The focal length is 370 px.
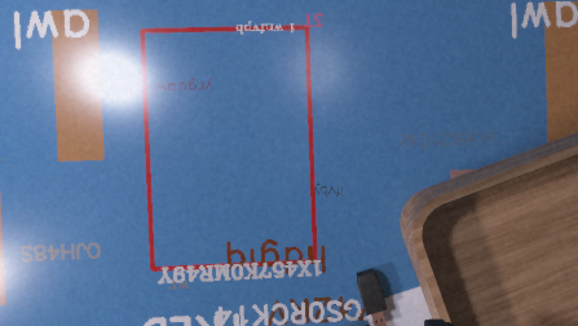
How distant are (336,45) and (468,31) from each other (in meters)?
0.092

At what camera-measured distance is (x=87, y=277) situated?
271 millimetres

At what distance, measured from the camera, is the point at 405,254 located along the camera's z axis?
9.86 inches

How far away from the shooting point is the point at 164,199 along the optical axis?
0.264 meters

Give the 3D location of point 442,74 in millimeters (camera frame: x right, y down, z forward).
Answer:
(107, -62, 243)

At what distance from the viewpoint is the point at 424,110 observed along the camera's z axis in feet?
0.805

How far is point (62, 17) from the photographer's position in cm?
26.5

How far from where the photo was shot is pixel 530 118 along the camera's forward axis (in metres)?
0.239

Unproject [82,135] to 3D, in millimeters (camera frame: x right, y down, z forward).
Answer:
(-135, -19, 267)

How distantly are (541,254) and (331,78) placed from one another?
0.190m

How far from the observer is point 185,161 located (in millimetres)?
262

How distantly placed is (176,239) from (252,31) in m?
0.150

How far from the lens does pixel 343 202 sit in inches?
9.96

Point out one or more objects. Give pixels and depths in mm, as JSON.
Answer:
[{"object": "plug", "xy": [371, 296], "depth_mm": 243}]
